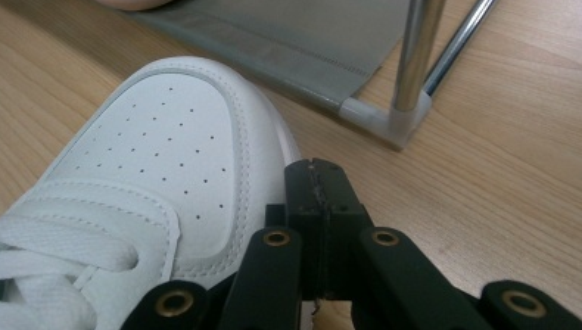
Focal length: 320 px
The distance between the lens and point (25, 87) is 8.9 inches.
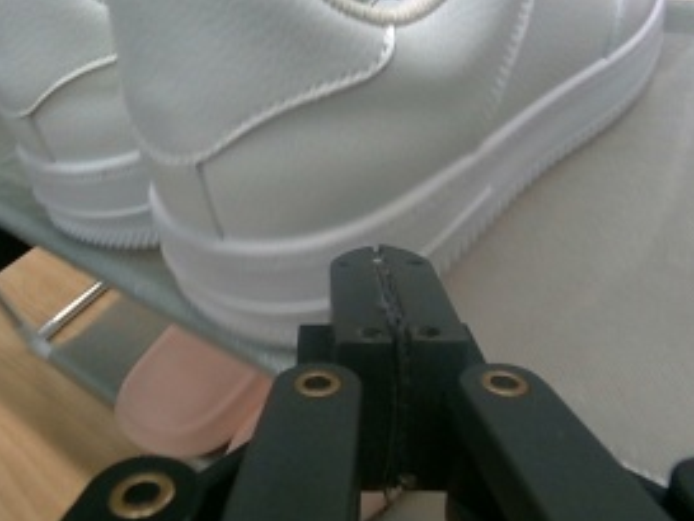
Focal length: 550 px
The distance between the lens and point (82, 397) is 15.2 inches.
